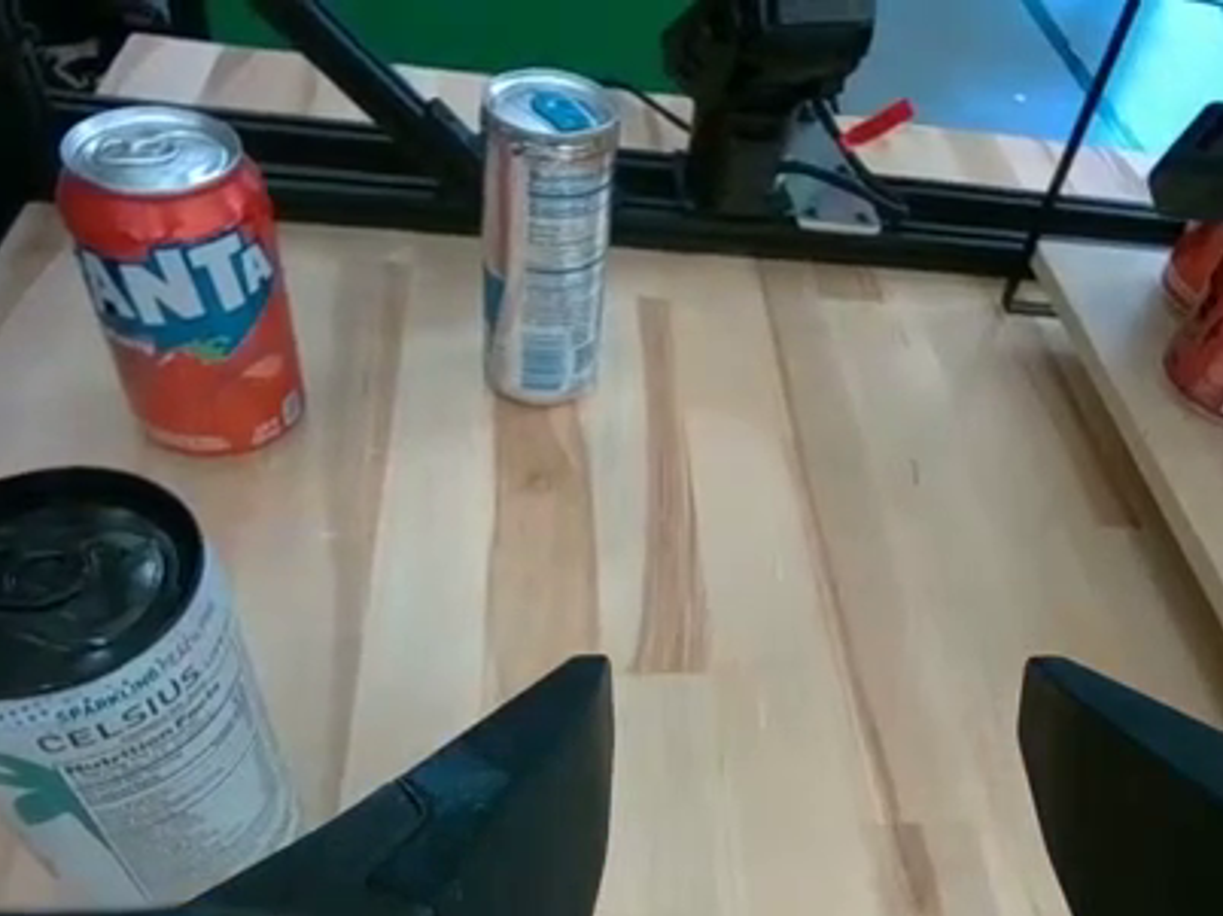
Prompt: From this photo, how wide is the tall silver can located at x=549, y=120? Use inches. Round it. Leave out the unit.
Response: 2

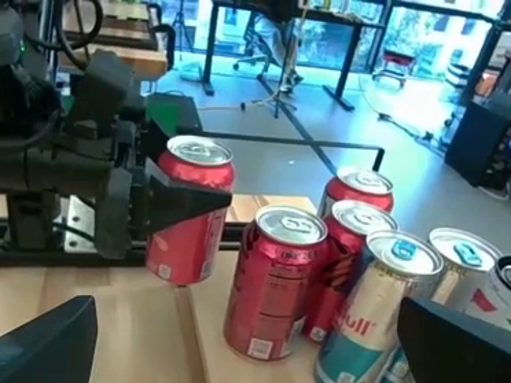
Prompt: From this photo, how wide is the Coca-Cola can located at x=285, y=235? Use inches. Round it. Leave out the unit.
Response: 2

